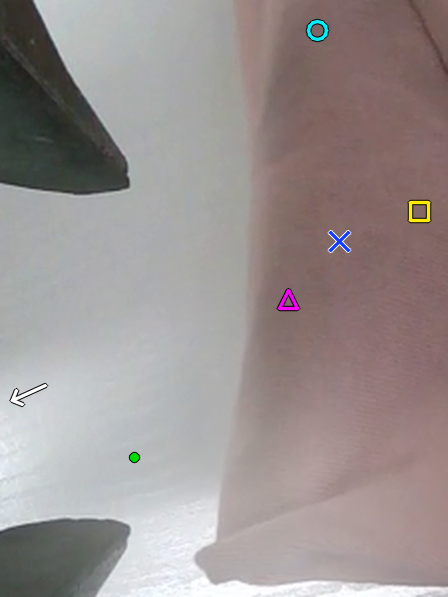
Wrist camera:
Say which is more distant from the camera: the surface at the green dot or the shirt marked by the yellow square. surface at the green dot
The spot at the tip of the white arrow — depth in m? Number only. 0.211
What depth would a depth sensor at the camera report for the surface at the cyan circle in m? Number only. 0.160
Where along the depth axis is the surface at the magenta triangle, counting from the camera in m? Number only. 0.147
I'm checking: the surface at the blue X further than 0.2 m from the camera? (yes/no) no
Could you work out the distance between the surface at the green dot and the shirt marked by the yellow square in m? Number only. 0.097
